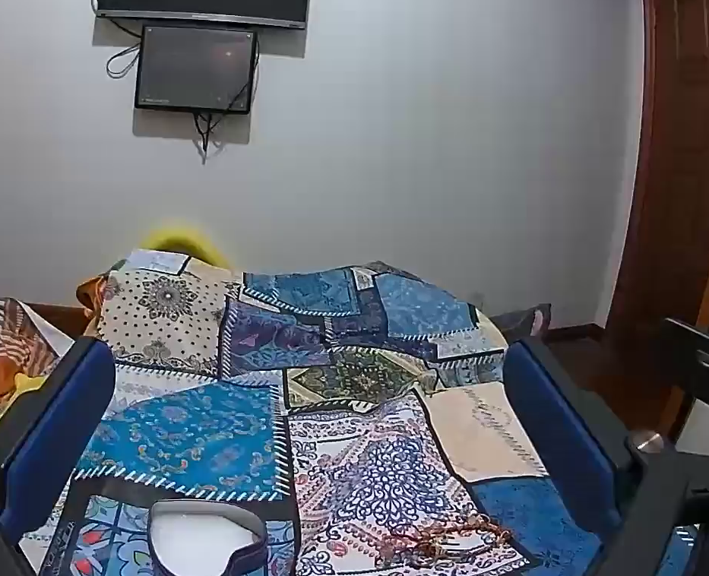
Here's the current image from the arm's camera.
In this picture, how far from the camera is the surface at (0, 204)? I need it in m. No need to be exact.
It's about 1.35 meters away.
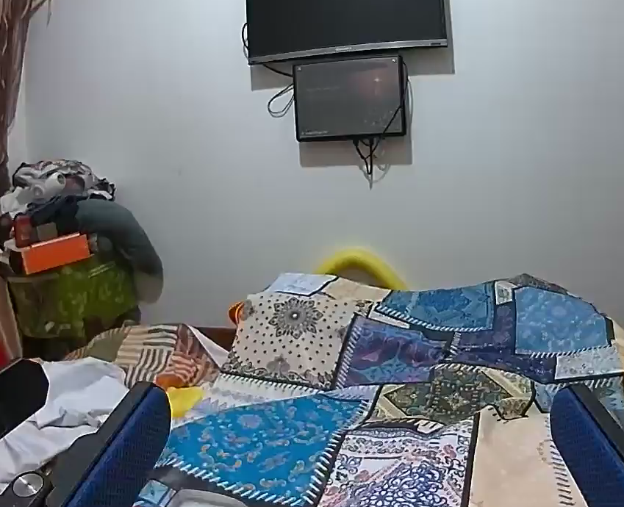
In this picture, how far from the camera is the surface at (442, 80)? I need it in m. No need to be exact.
It's about 1.50 meters away.
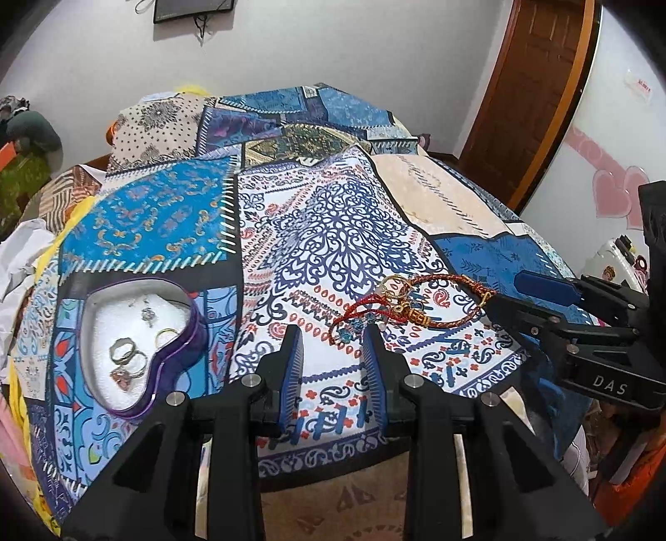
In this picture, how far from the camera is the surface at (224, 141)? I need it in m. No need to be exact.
It's about 0.50 meters away.
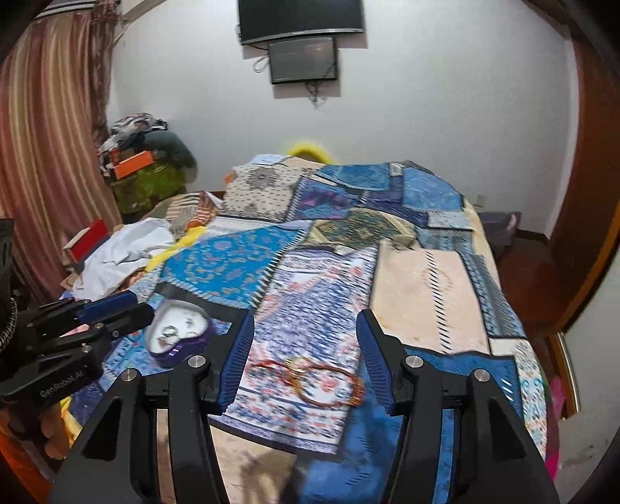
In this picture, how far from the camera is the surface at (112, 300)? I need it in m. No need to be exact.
It's about 0.15 meters away.
